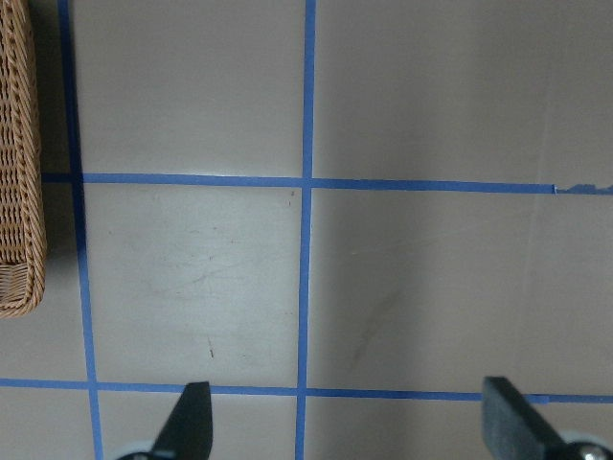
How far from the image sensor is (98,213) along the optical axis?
0.466m

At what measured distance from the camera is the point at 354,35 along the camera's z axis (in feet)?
1.396

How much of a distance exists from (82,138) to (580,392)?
1.995 ft

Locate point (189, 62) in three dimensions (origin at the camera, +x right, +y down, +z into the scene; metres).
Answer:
(-0.119, -0.163, 0.433)

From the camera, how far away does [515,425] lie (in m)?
0.121

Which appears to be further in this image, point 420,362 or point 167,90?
point 420,362

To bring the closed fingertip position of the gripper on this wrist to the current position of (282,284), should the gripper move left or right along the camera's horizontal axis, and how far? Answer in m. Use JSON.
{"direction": "left", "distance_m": 0.043}

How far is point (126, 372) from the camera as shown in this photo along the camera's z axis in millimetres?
504

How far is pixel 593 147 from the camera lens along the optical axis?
444 millimetres

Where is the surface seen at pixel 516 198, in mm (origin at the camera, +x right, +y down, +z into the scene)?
(212, -31, 456)

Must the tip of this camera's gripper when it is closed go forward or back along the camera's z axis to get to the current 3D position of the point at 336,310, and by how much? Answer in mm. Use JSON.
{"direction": "forward", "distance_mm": 324}

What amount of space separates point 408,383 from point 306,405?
0.389 feet

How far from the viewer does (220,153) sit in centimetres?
45.1

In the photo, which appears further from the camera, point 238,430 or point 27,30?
point 238,430

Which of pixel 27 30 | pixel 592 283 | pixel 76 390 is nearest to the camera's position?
pixel 27 30

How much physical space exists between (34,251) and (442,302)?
1.350 feet

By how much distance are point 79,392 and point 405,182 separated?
43.8 centimetres

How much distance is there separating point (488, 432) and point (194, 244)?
1.246 feet

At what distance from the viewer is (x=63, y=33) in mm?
429

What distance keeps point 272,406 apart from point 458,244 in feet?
0.910

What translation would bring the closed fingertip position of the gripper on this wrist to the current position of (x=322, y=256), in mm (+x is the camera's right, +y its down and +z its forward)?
(0, -29, 311)

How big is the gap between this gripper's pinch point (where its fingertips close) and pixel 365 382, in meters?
0.364

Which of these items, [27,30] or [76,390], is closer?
[27,30]

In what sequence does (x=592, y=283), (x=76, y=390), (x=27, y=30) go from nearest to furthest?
(x=27, y=30), (x=592, y=283), (x=76, y=390)

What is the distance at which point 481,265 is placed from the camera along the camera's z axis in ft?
1.546

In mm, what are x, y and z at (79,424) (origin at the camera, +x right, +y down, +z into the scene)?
(-272, 229, 519)

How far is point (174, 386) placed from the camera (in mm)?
507
